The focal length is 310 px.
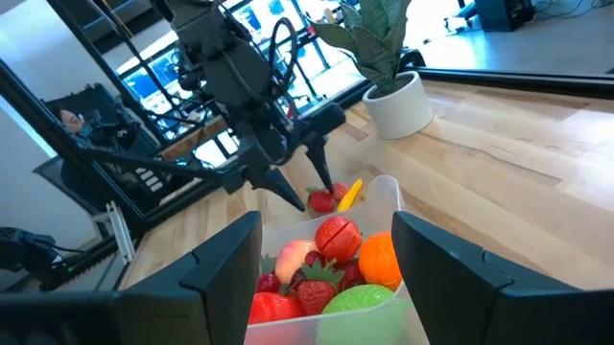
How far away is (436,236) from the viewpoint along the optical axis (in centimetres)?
8.4

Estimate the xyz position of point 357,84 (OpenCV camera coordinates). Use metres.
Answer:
(0.130, -0.215, 0.773)

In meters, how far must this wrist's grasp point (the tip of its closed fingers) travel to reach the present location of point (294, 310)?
0.182

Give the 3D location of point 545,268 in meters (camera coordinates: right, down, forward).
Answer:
(0.178, 0.072, 0.228)

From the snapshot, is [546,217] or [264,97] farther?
[264,97]

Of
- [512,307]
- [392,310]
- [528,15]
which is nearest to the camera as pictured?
[512,307]

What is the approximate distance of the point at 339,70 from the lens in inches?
168.71

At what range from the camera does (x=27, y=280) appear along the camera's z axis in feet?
2.396

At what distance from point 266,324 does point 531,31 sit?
11.809ft

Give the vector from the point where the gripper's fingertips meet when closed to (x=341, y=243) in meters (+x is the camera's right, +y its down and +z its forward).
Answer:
(0.023, 0.048, 0.177)

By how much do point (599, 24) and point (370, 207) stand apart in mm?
3117

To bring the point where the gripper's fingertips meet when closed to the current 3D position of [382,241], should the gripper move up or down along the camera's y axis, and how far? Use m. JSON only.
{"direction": "down", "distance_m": 0.044}

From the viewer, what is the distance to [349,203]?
0.410m

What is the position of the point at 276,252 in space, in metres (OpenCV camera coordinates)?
(-0.036, 0.105, 0.407)

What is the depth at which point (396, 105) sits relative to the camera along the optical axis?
0.486 metres

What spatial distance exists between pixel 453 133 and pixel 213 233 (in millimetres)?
430

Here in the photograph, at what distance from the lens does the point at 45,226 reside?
3.239m

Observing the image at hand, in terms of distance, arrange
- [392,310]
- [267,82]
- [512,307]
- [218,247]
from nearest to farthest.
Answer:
[512,307] < [218,247] < [392,310] < [267,82]

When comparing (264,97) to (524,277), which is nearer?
(524,277)

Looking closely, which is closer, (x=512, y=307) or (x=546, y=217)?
(x=512, y=307)

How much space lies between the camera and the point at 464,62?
9.684 ft

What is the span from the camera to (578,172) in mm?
281

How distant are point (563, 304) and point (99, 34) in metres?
4.323

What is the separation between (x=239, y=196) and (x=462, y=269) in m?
0.604

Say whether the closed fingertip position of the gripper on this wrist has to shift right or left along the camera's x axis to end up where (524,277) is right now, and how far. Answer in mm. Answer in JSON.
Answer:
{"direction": "right", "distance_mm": 34}

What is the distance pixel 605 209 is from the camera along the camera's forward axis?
0.796 feet

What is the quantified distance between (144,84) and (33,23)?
1207 millimetres
